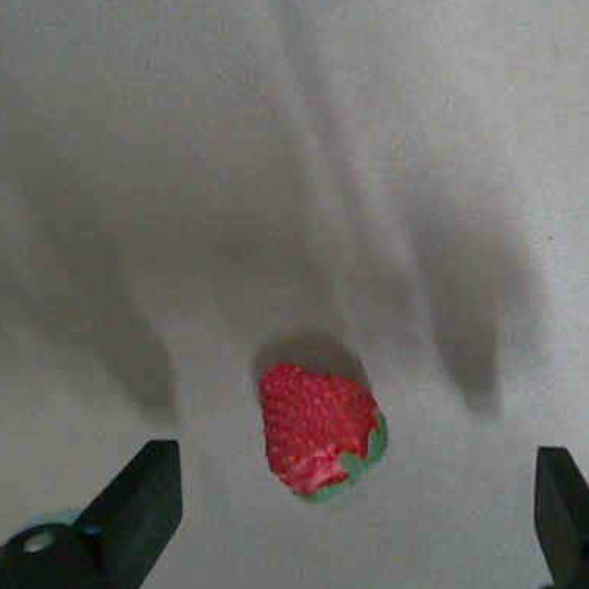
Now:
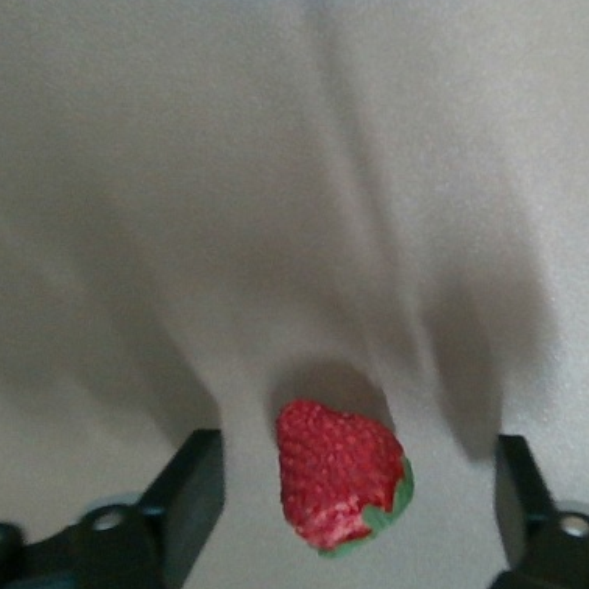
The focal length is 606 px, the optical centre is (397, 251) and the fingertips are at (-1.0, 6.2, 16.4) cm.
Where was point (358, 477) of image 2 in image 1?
[334, 428]
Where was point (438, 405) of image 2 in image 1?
[413, 367]
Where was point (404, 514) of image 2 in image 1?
[380, 462]
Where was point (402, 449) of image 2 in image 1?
[376, 403]
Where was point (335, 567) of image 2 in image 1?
[320, 518]
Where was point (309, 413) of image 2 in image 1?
[289, 374]
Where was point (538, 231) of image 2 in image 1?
[495, 199]
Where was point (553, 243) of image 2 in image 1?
[510, 210]
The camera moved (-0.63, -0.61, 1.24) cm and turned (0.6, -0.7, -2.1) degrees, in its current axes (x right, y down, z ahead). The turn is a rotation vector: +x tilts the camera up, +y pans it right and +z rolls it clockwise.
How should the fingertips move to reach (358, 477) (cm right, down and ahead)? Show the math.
Match in image 1: (334, 428)
Lens distortion: small
Corrected for the turn = (334, 428) rotated by (-0.6, 0.7, 2.1) degrees = (335, 432)
Shift in y = 432 - 477 = -45 px
Pixels from centre = 432 - 251 = 181 px
Depth = (focal length × move down - pixels from centre × move ahead) / shift = (606 × (-0.61) - 181 × 1.24) / (-45) = (-369.66 - 224.44) / (-45) = -594.1 / (-45) = 13.2 cm
Right of the camera = (x - centre x) × depth / focal length = (358 - 397) × 13.2 / 606 = -0.8 cm
Down from the camera = (y - centre y) × depth / focal length = (477 - 251) × 13.2 / 606 = 4.9 cm
From the fingertips = (right, down, depth) - fingertips = (-0.8, 4.9, 13.2) - (-1.0, 6.2, 16.4) = (0.2, -1.3, -3.2) cm
Between the fingers? maybe
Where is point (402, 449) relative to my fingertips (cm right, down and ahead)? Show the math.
Match in image 1: (376, 403)
Lens distortion: small
Corrected for the turn = (376, 403) rotated by (-0.6, 0.7, 2.1) degrees = (378, 409)
Shift in y = 409 - 449 = -40 px
Pixels from centre = 409 - 251 = 158 px
Depth = (focal length × move down - pixels from centre × move ahead) / shift = (606 × (-0.61) - 158 × 1.24) / (-40) = (-369.66 - 195.92) / (-40) = -565.58 / (-40) = 14.1 cm
Right of the camera = (x - centre x) × depth / focal length = (402 - 397) × 14.1 / 606 = 0.1 cm
Down from the camera = (y - centre y) × depth / focal length = (449 - 251) × 14.1 / 606 = 4.6 cm
From the fingertips = (right, down, depth) - fingertips = (0.1, 4.6, 14.1) - (-1.0, 6.2, 16.4) = (1.1, -1.6, -2.3) cm
Between the fingers? maybe
